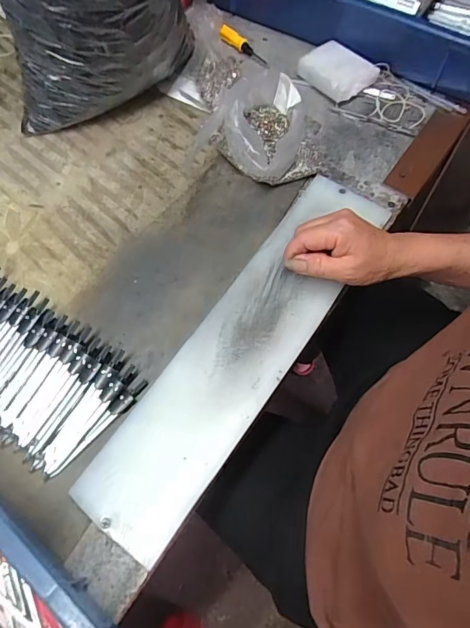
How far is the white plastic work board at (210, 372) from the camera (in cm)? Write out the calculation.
Edge pixels: (344, 189), (106, 535)
Physical size ≈ 39.7 cm
Apparent size = √((344 − 106)² + (535 − 189)²) = 420 px
Focal length ≈ 430 px
Depth = focal length × physical size ÷ apparent size = 430 × 39.7 ÷ 420 = 40.6 cm
